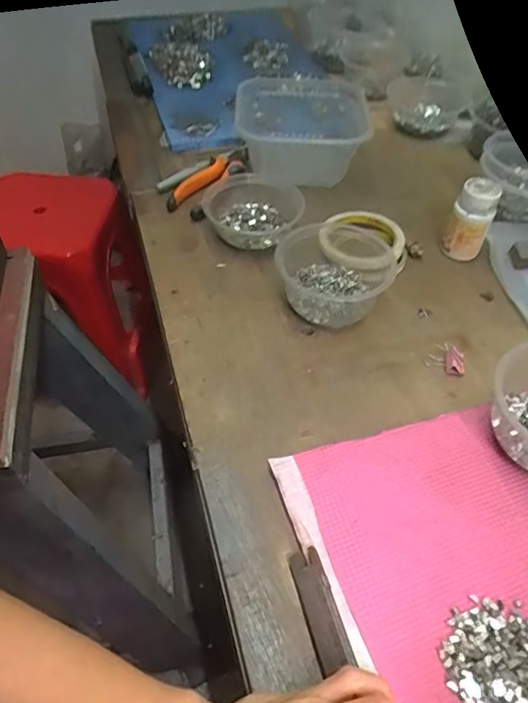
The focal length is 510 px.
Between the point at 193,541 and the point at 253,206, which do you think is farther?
the point at 193,541

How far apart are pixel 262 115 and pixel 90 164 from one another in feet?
3.134

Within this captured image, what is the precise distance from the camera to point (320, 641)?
0.324m

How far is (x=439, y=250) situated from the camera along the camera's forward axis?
599 millimetres

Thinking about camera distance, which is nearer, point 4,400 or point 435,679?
point 435,679

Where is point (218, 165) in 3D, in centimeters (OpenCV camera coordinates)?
(-5.9, -24.2, 66.2)

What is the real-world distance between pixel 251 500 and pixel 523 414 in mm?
239

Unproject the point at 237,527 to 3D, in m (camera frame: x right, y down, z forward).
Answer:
(-0.020, 0.133, 0.385)

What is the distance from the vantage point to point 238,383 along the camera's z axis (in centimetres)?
46.9

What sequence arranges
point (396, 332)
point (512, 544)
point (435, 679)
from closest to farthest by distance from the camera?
point (435, 679) < point (512, 544) < point (396, 332)

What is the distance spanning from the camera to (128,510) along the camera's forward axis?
1.077 meters

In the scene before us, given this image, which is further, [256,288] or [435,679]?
[256,288]

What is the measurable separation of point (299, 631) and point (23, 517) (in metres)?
0.345

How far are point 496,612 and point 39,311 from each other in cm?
56.7

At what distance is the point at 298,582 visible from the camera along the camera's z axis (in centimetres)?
35.1

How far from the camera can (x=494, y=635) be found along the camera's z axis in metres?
0.327

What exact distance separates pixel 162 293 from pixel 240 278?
88 mm

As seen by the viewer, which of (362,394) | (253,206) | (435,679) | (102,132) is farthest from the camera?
(102,132)

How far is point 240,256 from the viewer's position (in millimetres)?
591

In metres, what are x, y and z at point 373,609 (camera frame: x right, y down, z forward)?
(0.074, 0.175, 0.345)

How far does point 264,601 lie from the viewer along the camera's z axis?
354 millimetres

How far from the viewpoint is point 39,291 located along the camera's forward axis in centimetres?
65.1
